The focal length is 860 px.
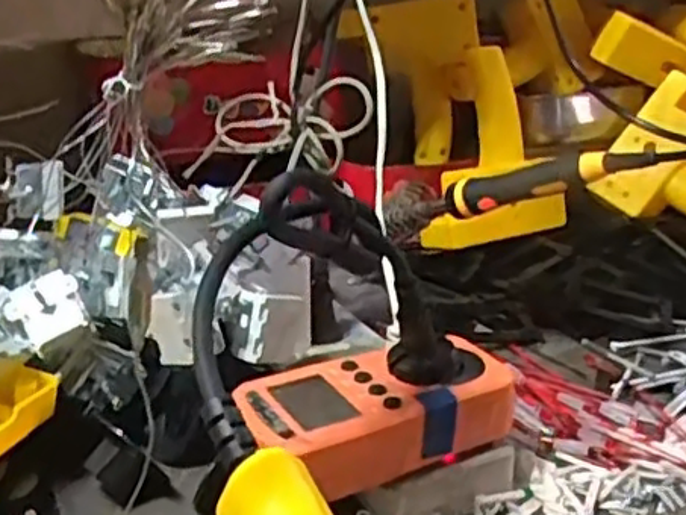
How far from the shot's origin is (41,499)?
1.364 ft

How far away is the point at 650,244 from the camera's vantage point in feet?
2.221

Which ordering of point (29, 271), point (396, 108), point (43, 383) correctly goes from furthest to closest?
point (396, 108)
point (29, 271)
point (43, 383)

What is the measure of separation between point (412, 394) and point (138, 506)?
5.89 inches

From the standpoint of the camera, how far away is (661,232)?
0.687 meters

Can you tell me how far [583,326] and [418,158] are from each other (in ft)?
0.784

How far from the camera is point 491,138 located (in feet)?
2.283

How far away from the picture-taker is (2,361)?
0.411 meters

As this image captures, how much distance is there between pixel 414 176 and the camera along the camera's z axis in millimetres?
700

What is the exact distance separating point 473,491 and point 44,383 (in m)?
0.216

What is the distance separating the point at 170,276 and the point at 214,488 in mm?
112

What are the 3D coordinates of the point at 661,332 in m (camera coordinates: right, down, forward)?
(0.222, 0.052, 0.590)

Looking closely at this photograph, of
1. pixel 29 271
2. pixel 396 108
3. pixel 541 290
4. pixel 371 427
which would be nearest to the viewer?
pixel 371 427

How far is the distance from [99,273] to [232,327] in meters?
0.083

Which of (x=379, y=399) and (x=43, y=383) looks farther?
(x=43, y=383)

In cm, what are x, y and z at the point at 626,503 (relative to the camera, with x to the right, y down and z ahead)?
(13.9, 12.0, 41.4)

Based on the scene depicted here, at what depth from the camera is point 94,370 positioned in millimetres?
455

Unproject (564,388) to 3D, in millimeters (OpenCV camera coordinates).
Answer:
(134, 79, 515)

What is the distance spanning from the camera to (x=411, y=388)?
39.7cm

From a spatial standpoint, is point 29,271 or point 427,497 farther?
point 29,271

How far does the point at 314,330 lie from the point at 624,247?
297 millimetres

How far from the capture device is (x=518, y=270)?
66.3 cm

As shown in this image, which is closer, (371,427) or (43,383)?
(371,427)
